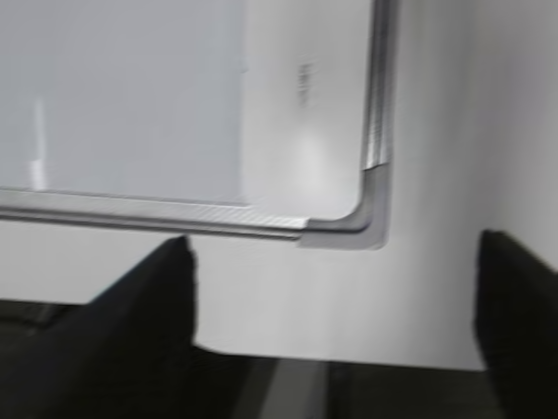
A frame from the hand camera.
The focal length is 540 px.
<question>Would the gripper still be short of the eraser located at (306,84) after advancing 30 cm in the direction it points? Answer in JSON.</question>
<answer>{"value": false}</answer>
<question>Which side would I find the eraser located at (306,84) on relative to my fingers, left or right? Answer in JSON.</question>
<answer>{"value": "left"}</answer>
